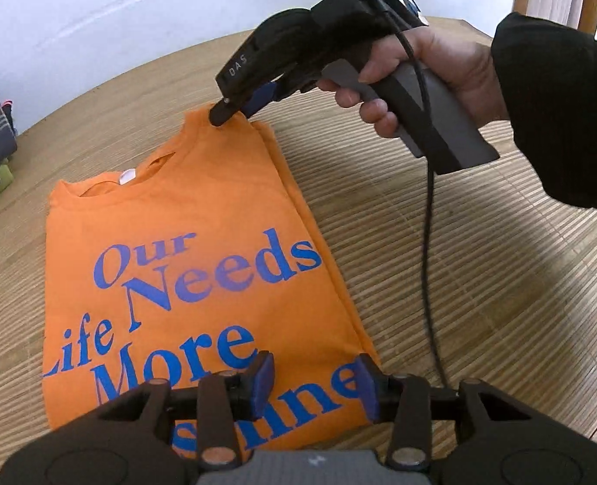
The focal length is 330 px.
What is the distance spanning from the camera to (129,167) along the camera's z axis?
31.7 cm

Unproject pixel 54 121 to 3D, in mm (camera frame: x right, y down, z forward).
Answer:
(-475, -252, 475)

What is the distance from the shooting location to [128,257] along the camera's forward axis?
0.719ft

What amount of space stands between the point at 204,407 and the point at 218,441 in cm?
1.7

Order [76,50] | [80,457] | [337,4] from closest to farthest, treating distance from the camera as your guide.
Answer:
1. [80,457]
2. [337,4]
3. [76,50]

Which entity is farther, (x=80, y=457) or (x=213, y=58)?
(x=213, y=58)

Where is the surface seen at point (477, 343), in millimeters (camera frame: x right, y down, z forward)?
(109, 59, 170)

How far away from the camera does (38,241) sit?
26.8 centimetres

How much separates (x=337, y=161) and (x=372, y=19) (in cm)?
13.6

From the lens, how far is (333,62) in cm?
20.6

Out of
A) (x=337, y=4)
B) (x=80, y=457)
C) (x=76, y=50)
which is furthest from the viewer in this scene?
(x=76, y=50)

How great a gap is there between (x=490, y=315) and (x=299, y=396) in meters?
0.131

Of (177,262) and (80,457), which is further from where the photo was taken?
(177,262)

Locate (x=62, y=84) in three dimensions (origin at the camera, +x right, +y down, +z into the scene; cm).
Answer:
(-49.3, -35.0, 49.4)

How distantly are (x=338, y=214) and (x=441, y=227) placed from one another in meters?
0.078

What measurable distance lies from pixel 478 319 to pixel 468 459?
0.505 feet

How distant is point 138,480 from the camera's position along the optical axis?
0.043m

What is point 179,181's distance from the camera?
0.865 feet

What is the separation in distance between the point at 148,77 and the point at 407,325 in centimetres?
58.0

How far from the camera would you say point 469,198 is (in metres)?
0.244

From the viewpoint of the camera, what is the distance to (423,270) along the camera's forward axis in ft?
0.674

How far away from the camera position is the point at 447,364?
165mm

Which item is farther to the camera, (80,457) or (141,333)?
(141,333)
